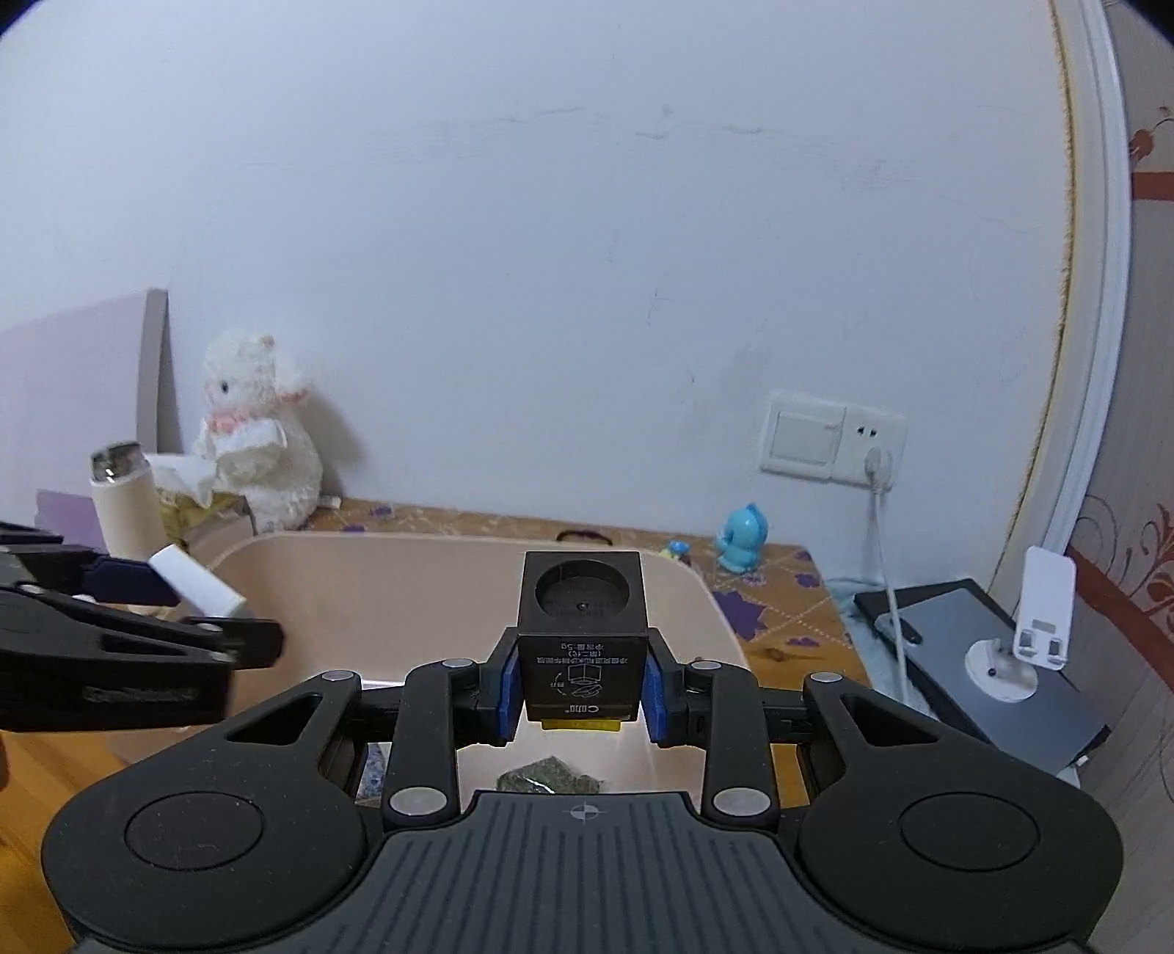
**Question:** Please work out how wide the small black cube box is. Round it.
**Answer:** 3 cm

**Question:** What length does the small black cube box have? Round it.
**Answer:** 4 cm

**Question:** Tell me the distance between the bin at (367,580) and the greenish packet at (551,776). Round it.
**Answer:** 17 cm

**Question:** How far into the scene is the wall socket, counting from the camera? Round it.
**Answer:** 55 cm

